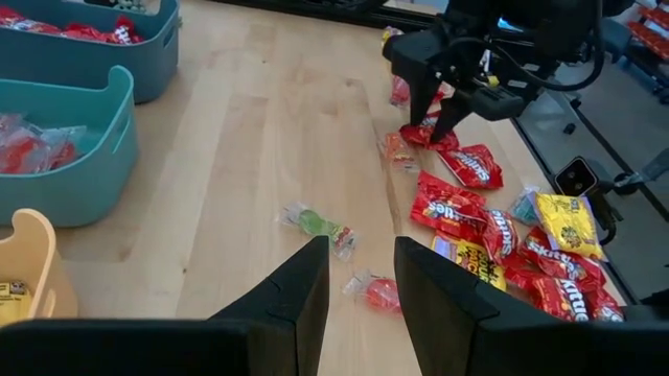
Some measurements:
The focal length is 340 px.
- How should the jaws travel relative to themselves to get to the darker teal bin at (49, 59)? I need it in cm. Number only. Positive means right and up and forward.
= (-29.6, 6.5, 25.9)
- Find the distance between the red candy packet at (475, 168) and the camera. I need it in cm. Number only.
= 40.9
- Determine the left-right offset of the red candy packet at (475, 168) from the fingertips. I need it in cm. Number only. Positive means right.
= 15.6
- Tell me whether the yellow candy packet at (562, 212) is left or right of the end effector.
= right
- What's the along-axis gap between the gripper tips and the yellow candy packet at (562, 212)? I need it in cm. Number only.
= 24.5
